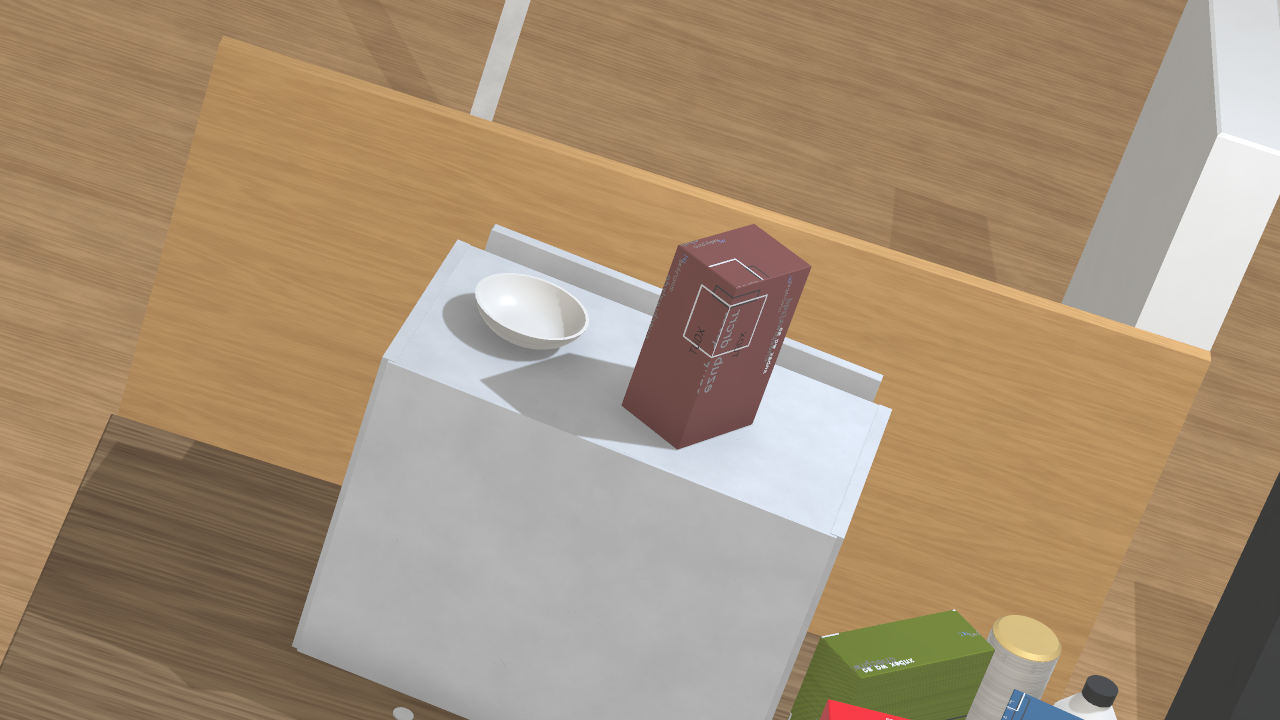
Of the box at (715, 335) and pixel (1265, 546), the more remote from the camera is pixel (1265, 546).
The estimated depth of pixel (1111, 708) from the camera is 3.42m.
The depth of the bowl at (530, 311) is 3.31m.
